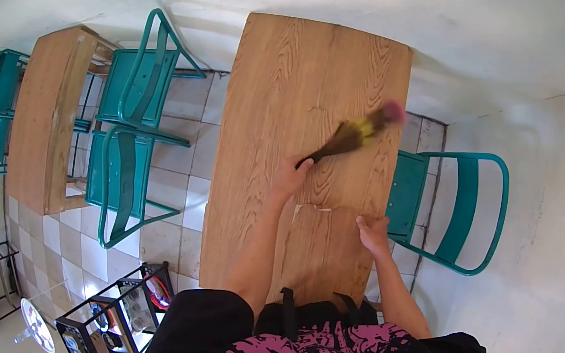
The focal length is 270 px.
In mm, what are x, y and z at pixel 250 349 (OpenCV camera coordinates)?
(-44, 205, 268)

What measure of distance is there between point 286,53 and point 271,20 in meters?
0.124

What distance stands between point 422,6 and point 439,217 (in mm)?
1088

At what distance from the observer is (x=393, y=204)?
923 mm

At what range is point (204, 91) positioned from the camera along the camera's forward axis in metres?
1.383

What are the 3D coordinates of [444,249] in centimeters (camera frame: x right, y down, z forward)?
(51.3, 23.1, 70.8)

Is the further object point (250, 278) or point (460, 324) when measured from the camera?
point (460, 324)

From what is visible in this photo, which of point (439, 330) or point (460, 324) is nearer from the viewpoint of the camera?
point (460, 324)

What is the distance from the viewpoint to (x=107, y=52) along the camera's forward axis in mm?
995

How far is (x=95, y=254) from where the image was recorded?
4.908ft

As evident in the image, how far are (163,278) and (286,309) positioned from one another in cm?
119.6

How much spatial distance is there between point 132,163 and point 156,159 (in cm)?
64.9

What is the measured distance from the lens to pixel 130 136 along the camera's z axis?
79.0cm

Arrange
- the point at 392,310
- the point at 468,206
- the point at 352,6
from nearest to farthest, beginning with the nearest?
the point at 392,310
the point at 352,6
the point at 468,206

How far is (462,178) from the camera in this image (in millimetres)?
701

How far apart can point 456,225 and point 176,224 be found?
137.3 cm

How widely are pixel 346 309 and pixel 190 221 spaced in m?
1.100

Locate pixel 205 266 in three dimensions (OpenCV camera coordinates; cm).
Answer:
(-22.2, 25.0, 70.0)

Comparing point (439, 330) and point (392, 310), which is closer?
point (392, 310)

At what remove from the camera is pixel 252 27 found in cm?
67.5

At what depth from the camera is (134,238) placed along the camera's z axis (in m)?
1.444

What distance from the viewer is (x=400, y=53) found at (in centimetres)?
64.4

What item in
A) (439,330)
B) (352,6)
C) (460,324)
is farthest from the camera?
(439,330)
